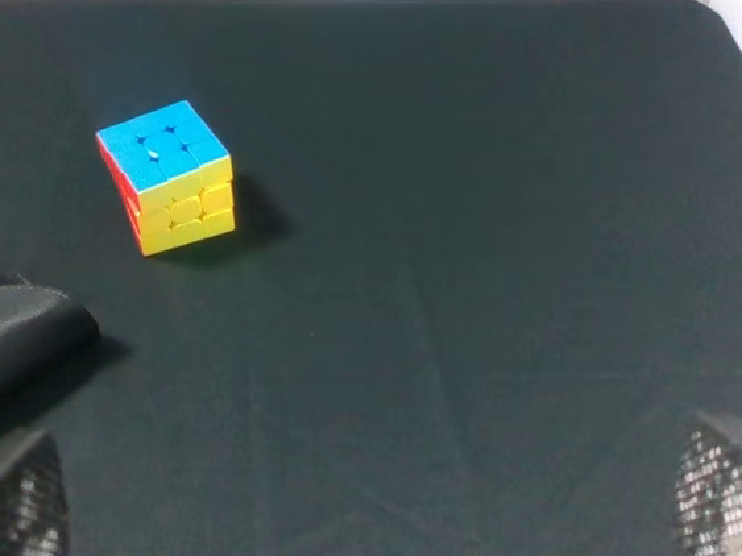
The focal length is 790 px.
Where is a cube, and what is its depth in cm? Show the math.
Pixel: (168, 175)
Opposite edges: (150, 113), (196, 240)
Apparent size = √((196 - 150)² + (240 - 113)²) = 135 px
Actual size ≈ 7.8 cm
Distance = focal length · actual size / apparent size = 790 · 7.8 / 135 = 45.6 cm
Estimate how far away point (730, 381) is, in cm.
41.0
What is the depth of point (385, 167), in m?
0.522
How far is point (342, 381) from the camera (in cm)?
40.7
